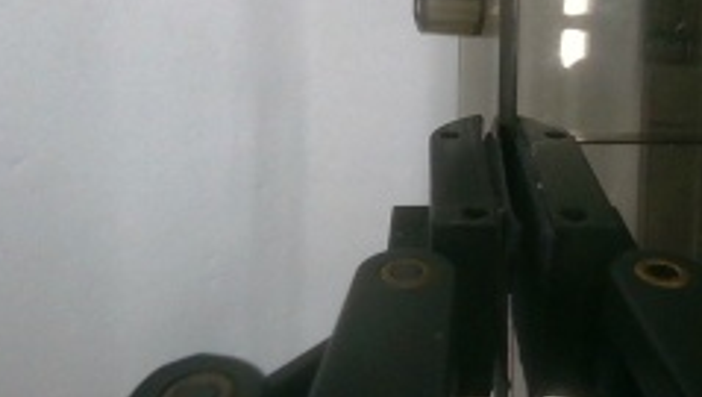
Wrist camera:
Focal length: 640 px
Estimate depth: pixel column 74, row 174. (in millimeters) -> about 184 mm
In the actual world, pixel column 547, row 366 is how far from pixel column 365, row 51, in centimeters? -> about 12.7 cm
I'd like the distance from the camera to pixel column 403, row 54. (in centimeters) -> about 18.9 cm
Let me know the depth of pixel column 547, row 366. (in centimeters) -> about 8.0 cm
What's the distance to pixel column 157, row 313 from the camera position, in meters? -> about 0.192 m
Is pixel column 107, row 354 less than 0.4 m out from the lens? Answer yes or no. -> yes
